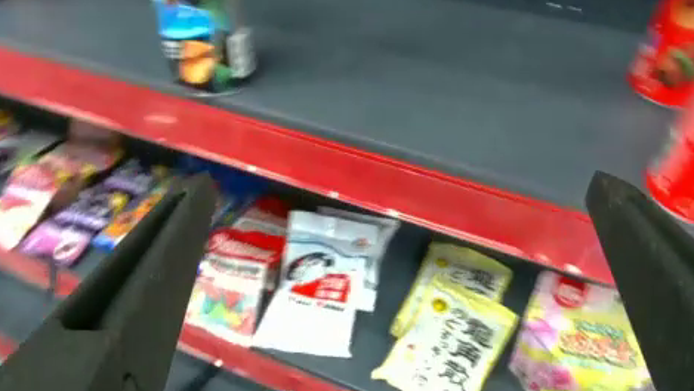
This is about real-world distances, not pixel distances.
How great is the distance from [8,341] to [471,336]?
1099 millimetres

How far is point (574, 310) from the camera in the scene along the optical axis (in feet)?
1.79

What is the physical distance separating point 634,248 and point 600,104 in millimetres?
343

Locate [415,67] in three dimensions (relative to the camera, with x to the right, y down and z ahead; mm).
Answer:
(63, -114, 440)

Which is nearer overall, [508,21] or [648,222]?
[648,222]

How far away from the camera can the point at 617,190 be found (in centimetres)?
11.4

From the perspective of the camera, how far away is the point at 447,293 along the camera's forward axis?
0.73m

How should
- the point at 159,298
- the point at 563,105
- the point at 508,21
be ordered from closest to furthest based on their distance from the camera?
the point at 159,298, the point at 563,105, the point at 508,21

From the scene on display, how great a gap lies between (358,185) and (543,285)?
313 millimetres

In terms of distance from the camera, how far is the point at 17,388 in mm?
68

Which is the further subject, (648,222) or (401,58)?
(401,58)

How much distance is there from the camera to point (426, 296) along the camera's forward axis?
2.400 feet

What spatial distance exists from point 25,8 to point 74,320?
580 mm

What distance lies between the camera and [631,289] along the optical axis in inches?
4.08

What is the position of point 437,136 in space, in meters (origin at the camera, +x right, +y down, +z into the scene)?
(0.068, -0.042, 0.360)

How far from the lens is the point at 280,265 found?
2.501 ft

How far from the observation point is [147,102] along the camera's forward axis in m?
0.41

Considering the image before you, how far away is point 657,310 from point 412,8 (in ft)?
1.66

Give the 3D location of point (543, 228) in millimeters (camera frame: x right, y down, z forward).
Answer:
(130, 22, 315)

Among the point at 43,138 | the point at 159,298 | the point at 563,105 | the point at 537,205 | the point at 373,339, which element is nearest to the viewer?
the point at 159,298

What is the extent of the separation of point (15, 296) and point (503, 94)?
135.0 cm

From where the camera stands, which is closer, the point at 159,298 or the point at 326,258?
the point at 159,298

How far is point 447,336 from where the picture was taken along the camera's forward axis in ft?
2.25
